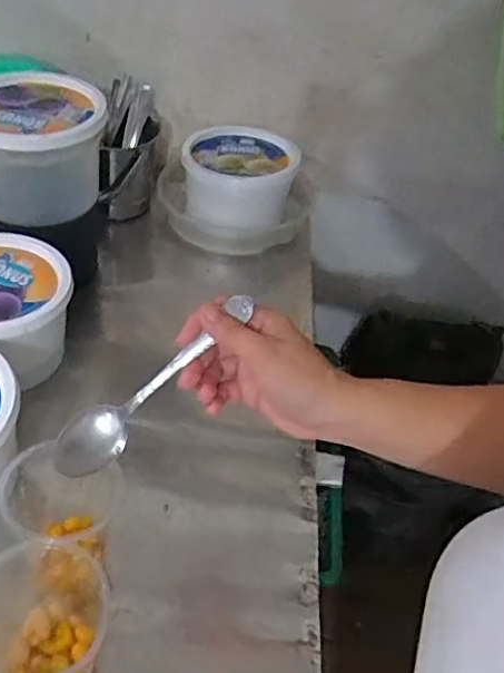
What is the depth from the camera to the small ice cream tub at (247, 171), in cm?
96.6
